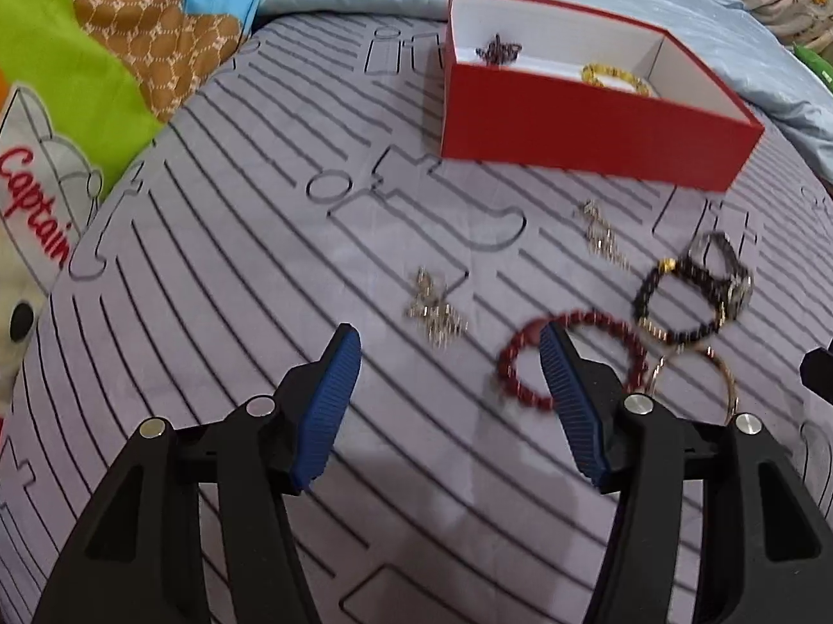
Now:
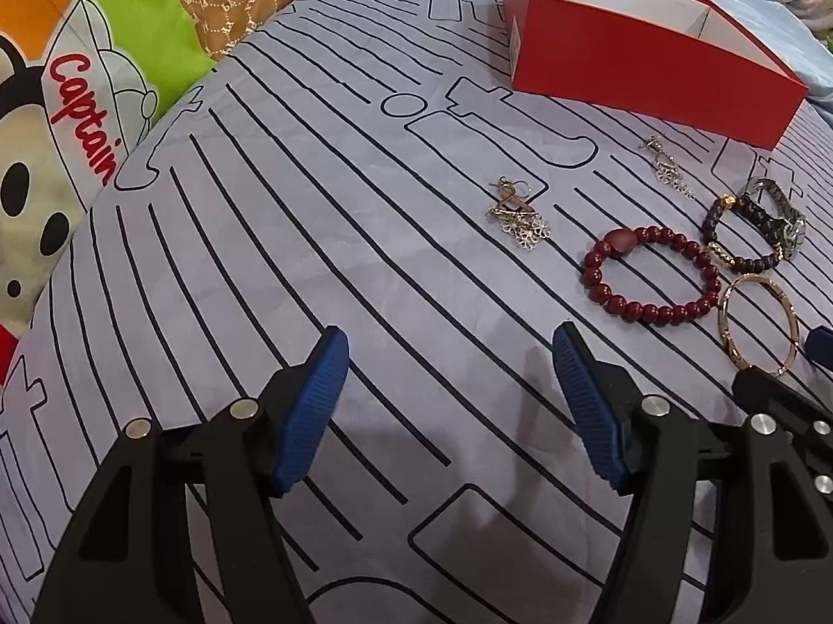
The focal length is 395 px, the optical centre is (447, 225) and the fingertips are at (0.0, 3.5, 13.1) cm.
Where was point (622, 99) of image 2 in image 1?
[559, 159]
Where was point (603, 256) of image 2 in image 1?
[518, 350]
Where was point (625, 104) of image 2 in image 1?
[562, 163]
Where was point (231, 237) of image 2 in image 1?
[170, 333]
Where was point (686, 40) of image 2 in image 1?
[628, 97]
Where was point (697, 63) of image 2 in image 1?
[640, 119]
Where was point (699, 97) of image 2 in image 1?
[643, 151]
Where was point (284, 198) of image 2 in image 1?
[214, 294]
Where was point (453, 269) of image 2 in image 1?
[368, 369]
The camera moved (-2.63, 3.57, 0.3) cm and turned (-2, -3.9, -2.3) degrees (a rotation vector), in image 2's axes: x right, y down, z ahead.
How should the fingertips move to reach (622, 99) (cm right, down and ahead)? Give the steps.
Same point in image 1: (559, 159)
Lens distortion: too large to triangulate
Depth by eye ≈ 22.9 cm
Right of the camera ≈ 11.4 cm
Down from the camera ≈ -8.2 cm
From the fingertips = (right, down, depth) - fingertips = (11.4, -8.2, 22.9) - (0.0, 3.5, 13.1) = (11.4, -11.7, 9.8) cm
If I closed now, would that point be between the fingertips? no
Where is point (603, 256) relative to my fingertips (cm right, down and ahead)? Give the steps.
Same point in image 1: (518, 350)
Lens distortion: small
Without the rotation = (518, 350) rotated by (2, 3.9, 2.3) degrees = (540, 340)
Disparity in y = 340 - 256 = 84 px
Pixels from centre = 340 - 225 = 115 px
Depth = (focal length × move down - pixels from centre × move ahead) / disparity = (395 × 3.57 - 115 × 0.3) / 84 = (1410.15 - 34.5) / 84 = 1375.65 / 84 = 16.4 cm
Right of the camera ≈ 6.9 cm
Down from the camera ≈ 1.4 cm
From the fingertips = (right, down, depth) - fingertips = (6.9, 1.4, 16.4) - (0.0, 3.5, 13.1) = (6.9, -2.1, 3.3) cm
If I closed now, would that point be between the fingertips? no
